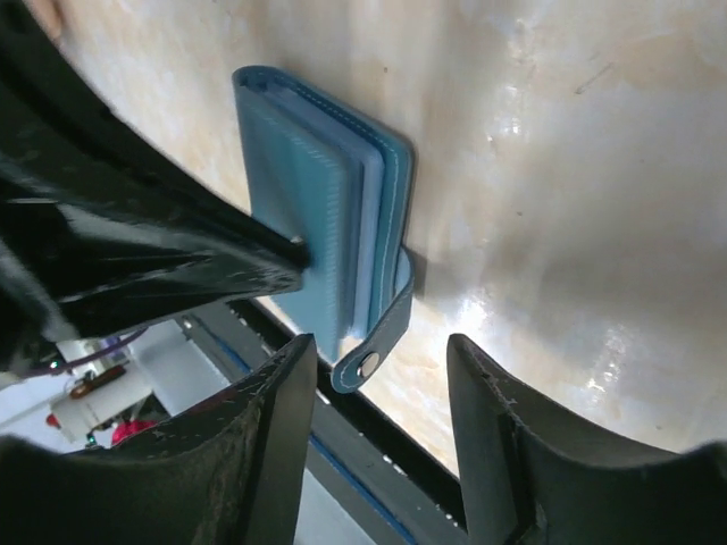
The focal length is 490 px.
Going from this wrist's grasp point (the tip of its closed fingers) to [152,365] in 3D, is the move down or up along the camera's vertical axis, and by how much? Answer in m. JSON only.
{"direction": "down", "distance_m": 0.132}

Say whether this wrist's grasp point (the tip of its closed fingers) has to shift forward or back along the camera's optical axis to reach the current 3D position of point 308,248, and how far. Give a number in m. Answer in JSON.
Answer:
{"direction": "forward", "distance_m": 0.036}

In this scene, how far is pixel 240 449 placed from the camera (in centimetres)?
7.3

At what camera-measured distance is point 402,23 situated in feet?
0.441

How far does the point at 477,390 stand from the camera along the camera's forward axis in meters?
0.098

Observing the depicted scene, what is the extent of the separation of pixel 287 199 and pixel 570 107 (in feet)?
0.346

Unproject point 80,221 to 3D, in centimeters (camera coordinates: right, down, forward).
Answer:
(-8.4, -1.5, 15.0)

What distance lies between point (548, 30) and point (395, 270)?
0.097 metres

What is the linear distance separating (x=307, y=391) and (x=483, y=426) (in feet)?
0.170

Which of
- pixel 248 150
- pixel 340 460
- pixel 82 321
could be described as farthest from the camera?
pixel 340 460

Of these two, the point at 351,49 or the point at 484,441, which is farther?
the point at 351,49

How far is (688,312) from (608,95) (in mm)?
53

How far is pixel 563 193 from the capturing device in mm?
120

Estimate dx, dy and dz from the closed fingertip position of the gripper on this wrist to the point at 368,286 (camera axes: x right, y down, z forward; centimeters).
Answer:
(-0.3, -1.6, 3.5)

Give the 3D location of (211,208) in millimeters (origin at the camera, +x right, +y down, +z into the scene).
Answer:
(-50, -21, 166)

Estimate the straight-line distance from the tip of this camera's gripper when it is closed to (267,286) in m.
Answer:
0.058

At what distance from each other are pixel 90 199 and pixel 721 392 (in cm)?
16.6

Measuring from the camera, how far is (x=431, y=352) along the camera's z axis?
198 mm

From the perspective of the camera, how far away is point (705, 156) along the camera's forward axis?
9.2cm

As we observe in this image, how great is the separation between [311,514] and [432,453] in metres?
0.270

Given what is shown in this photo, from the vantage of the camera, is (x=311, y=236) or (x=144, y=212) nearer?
(x=144, y=212)

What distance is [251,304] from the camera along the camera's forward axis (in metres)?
0.353

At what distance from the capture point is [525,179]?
0.126 m

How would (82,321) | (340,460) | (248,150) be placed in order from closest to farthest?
(82,321) < (248,150) < (340,460)

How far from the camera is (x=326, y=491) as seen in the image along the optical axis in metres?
0.388

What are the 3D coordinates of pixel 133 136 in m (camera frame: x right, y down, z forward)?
(-0.071, -0.042, 0.156)
